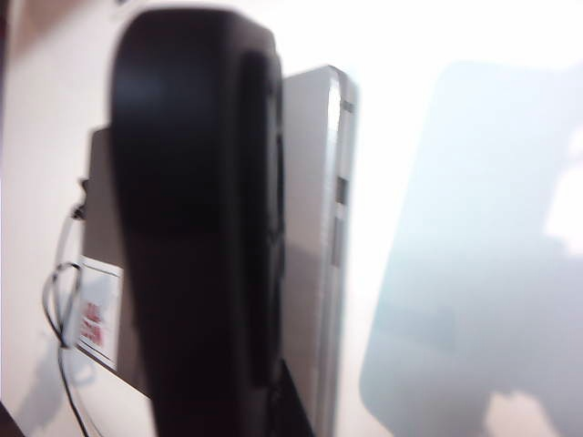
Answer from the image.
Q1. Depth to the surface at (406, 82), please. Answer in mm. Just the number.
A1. 205

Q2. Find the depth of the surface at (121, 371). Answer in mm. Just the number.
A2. 360

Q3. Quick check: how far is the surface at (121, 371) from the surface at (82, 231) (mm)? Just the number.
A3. 205

